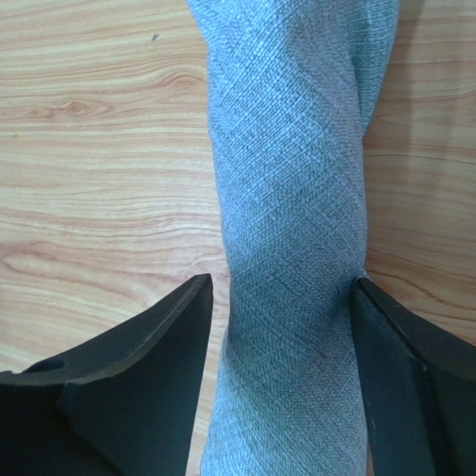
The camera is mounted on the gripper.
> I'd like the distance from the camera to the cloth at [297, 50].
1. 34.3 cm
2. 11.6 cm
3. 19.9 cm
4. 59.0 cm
2
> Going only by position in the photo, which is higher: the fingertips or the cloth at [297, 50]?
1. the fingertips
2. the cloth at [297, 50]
2
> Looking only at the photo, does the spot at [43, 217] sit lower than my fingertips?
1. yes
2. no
2
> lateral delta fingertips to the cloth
right 0.5 cm
